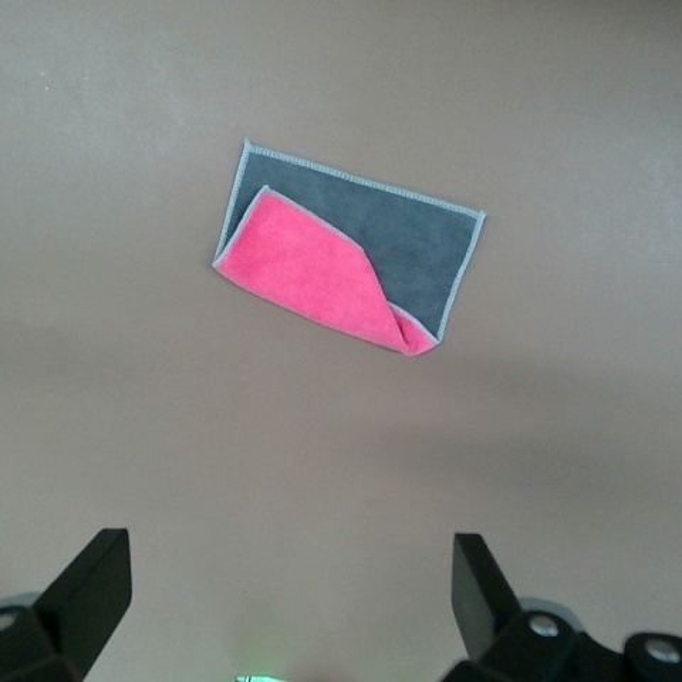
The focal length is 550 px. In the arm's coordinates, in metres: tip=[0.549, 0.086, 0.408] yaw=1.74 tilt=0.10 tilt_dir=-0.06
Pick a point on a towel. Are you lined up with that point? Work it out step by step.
Towel: at (365, 256)
Going straight down, the gripper lands at: (327, 318)
Offset right in the picture ~ 0.039 m
Offset up in the picture ~ 0.063 m
Picture right, in the arm's axes = (cos(yaw), sin(yaw)) = (cos(1.74), sin(1.74)) = (-0.168, 0.986)
Picture up, in the arm's axes = (-sin(yaw), cos(yaw)) = (-0.986, -0.168)
Move = offset right * picture right + offset up * picture up = 0.039 * (-0.168, 0.986) + 0.063 * (-0.986, -0.168) = (-0.069, 0.028) m
Goal = tip + move = (0.549, 0.086) + (-0.069, 0.028) = (0.480, 0.114) m
Distance to move = sqrt((-0.069)**2 + 0.028**2) = 0.074 m
Lined up (within 0.02 m)? 0.074 >= 0.02, so no
